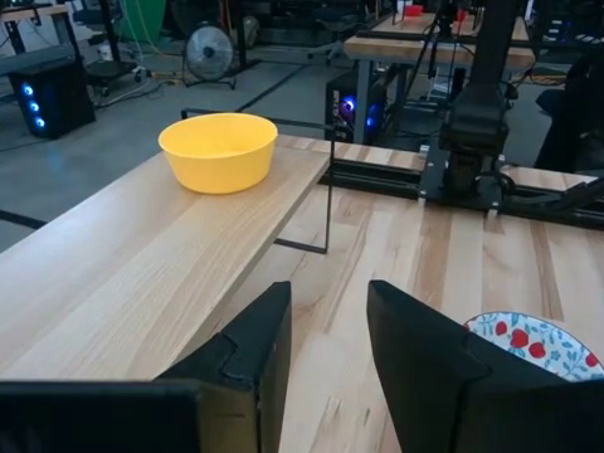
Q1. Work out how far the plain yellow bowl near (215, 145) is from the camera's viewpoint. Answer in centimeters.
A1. Around 43.6 centimeters

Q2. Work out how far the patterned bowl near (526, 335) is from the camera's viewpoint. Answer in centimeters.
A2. Around 38.7 centimeters

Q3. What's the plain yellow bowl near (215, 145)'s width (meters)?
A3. Around 0.100 meters

